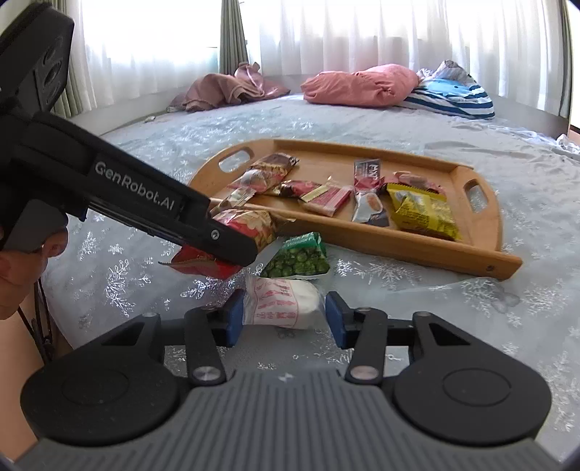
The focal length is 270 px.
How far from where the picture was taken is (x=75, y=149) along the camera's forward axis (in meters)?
0.066

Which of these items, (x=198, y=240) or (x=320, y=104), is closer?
(x=198, y=240)

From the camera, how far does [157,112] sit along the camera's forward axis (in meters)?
1.366

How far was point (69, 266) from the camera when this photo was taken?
216 millimetres

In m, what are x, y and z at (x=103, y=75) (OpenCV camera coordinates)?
(-0.892, -0.756, 0.926)

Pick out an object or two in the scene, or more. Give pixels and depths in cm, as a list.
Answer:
- white packet (286,303): 13.3 cm
- striped cushion (453,96): 98.1 cm
- pink pillow (363,85): 99.2 cm

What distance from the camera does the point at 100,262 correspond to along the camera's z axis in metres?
0.222

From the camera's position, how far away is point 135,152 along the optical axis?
59.1 cm

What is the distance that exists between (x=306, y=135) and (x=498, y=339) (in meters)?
0.520

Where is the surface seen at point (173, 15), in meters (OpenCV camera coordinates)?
(-0.687, -1.300, 1.137)

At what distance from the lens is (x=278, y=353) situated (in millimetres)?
149

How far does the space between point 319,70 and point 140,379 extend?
186.1 cm

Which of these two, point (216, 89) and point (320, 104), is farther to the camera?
point (216, 89)

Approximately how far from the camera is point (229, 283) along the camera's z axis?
0.199m

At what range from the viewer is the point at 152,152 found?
0.562 m

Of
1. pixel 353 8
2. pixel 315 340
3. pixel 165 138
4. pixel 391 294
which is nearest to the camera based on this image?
pixel 315 340

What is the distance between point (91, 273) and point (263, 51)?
75.37 inches

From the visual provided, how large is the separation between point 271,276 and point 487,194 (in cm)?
25.7
